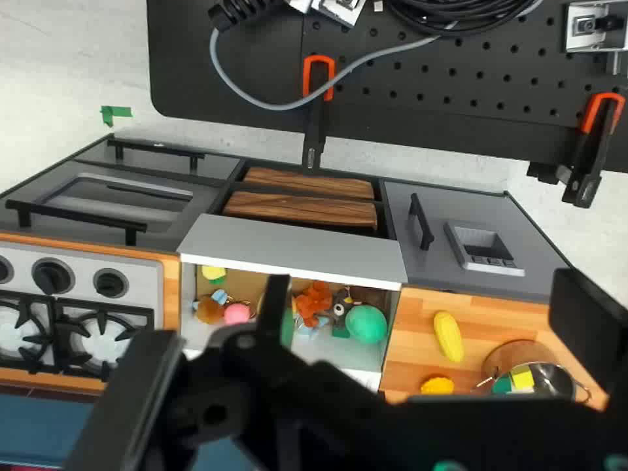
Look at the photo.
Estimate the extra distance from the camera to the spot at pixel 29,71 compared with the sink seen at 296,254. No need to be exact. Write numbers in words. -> Four hundred eighty-five millimetres
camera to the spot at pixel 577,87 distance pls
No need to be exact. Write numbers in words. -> Four hundred forty-six millimetres
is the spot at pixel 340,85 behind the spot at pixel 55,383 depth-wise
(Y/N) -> N
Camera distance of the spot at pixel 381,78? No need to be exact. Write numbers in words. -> Four hundred sixty-five millimetres
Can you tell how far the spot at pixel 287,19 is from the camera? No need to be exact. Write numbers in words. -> Four hundred fifty-five millimetres
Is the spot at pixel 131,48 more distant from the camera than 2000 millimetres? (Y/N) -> N
